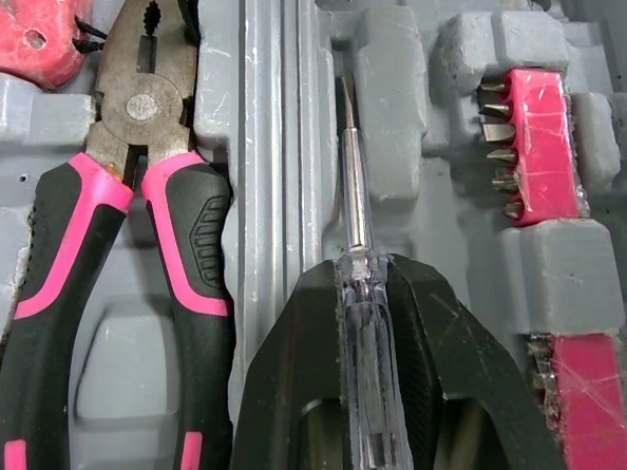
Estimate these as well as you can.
<question>How far does the spot at (x=436, y=128) lie from the point of view of this shot?</question>
<answer>12.4 cm</answer>
<question>What is the distance between the camera and the spot at (x=564, y=397)?</question>
<answer>10.1 cm</answer>
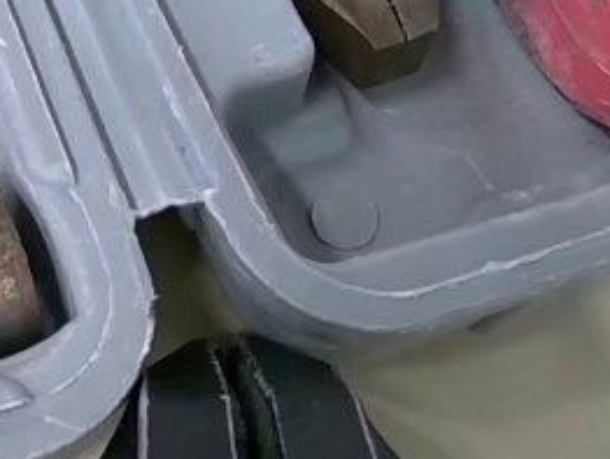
<question>How far does the spot at (x=317, y=348) lie from the point of view of this shot?</question>
<answer>8.6 cm</answer>
<question>What is the distance between the camera and the spot at (x=75, y=234)?</question>
<answer>8.3 cm</answer>
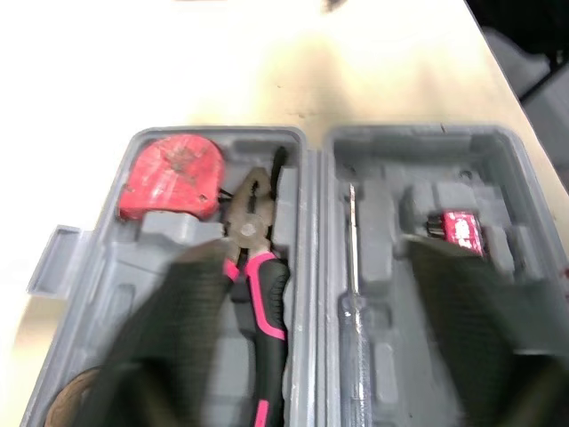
<question>How far does the red tape measure at (x=173, y=179) lie from the point of view of this shot?</question>
<answer>20.4 cm</answer>
<question>What is the distance between the camera and the spot at (x=448, y=249)?</question>
<answer>8.7 cm</answer>
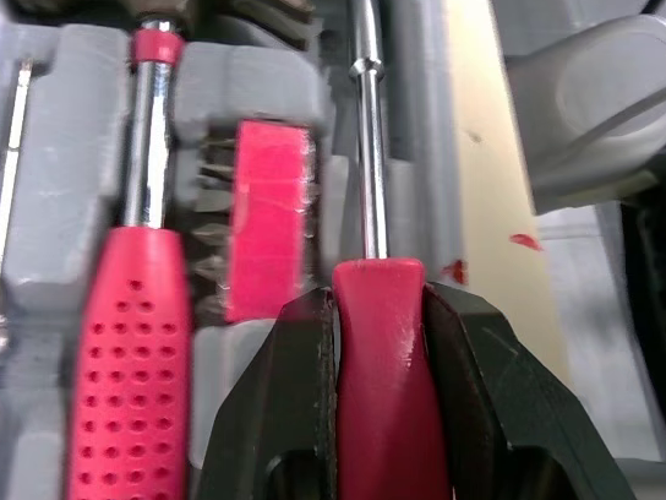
<question>How far does the screwdriver at (x=371, y=281) lie from the point of view of this shot?</question>
<answer>9.3 cm</answer>
<question>What is the distance between the camera and the spot at (x=322, y=224)?</question>
<answer>11.2 cm</answer>
